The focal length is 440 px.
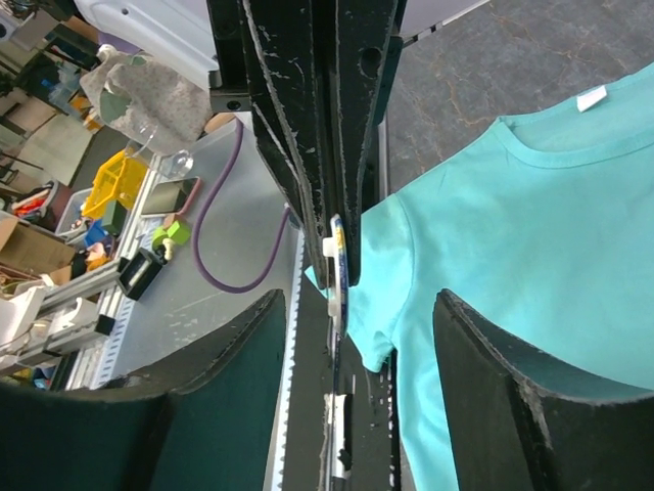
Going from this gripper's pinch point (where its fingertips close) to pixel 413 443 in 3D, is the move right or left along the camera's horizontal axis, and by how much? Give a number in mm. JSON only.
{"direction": "right", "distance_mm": 56}

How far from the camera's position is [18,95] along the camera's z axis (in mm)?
4730

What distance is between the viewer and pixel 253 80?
17.2cm

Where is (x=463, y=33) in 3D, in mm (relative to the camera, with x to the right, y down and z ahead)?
(180, -279, 567)

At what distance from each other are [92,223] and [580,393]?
10.467 ft

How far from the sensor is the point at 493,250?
1.263 feet

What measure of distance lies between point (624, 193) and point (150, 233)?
2.394 ft

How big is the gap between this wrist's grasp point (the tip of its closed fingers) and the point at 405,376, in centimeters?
23.6

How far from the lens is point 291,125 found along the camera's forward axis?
0.149 meters

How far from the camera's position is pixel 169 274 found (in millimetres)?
710

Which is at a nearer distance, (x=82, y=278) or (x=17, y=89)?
(x=82, y=278)

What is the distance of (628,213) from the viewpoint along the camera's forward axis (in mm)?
327

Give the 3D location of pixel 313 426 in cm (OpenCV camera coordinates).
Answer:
(-1.2, 16.8, 41.3)

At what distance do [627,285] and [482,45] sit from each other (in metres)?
0.361

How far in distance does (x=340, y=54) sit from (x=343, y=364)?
1.095 feet

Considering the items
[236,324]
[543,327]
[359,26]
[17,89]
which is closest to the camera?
[236,324]

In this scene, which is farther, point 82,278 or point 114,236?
point 114,236

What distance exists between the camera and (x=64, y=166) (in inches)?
170.61

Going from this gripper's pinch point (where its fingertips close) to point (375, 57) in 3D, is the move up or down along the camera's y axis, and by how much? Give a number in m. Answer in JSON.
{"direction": "up", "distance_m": 0.079}

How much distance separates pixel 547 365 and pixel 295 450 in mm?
378

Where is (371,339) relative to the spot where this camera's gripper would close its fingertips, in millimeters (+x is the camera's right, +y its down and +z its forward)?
(30, 67, 249)

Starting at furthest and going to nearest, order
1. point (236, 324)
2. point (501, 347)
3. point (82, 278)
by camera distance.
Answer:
point (82, 278) > point (236, 324) > point (501, 347)

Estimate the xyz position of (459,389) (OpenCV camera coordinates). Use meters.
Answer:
(0.032, 0.035, 0.105)

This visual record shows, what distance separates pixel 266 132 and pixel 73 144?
195.20 inches

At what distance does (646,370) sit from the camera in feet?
0.896

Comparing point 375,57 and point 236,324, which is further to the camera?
point 375,57

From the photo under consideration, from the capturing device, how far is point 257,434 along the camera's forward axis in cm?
10.7
